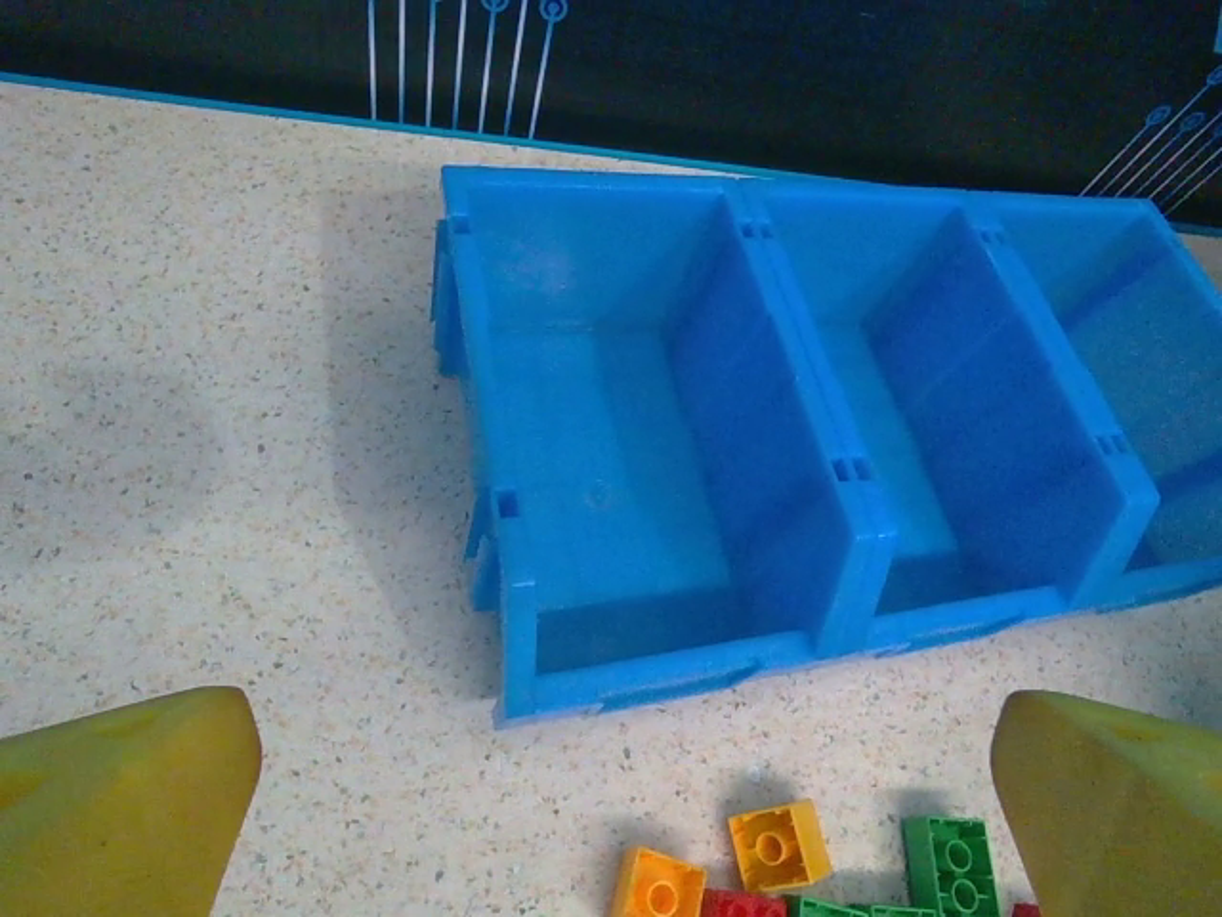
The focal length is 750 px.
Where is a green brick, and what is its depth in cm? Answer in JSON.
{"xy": [951, 883], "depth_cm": 33.4}
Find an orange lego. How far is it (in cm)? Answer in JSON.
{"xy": [778, 841], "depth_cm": 33.1}
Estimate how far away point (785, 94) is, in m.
0.54
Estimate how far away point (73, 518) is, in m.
0.33
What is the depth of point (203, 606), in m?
0.33
